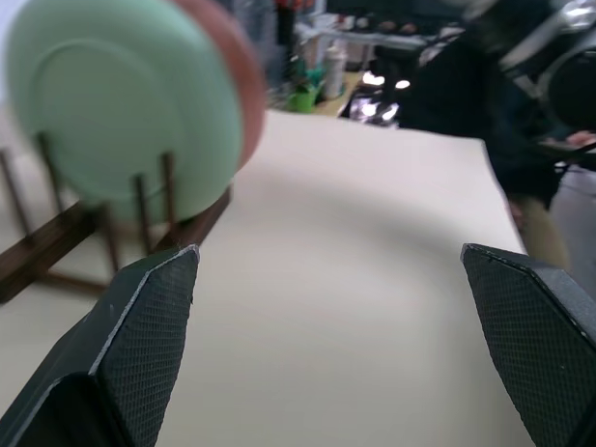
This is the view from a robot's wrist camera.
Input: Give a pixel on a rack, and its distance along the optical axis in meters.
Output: 54,243, 0.32 metres
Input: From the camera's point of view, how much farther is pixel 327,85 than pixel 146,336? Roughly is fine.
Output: It's 1.12 metres farther away.
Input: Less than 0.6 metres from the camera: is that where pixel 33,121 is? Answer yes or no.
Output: Yes
